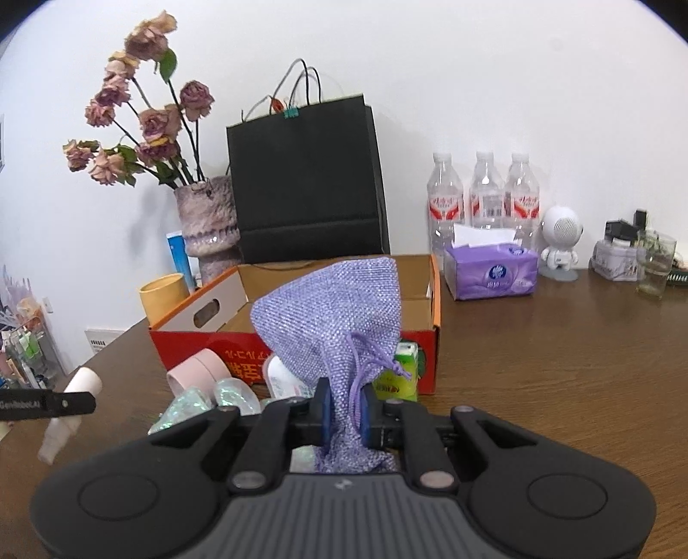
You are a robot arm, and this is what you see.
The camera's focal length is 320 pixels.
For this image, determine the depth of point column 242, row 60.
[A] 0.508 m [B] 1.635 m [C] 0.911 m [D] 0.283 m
[A]
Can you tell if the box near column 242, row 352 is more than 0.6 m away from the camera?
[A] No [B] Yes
[A]
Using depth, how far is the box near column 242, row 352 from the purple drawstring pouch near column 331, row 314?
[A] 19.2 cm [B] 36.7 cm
[A]
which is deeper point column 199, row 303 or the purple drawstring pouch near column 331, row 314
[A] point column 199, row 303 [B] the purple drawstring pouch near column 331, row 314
[A]
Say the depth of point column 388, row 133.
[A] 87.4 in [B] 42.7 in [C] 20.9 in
[C]
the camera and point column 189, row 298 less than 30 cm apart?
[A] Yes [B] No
[B]
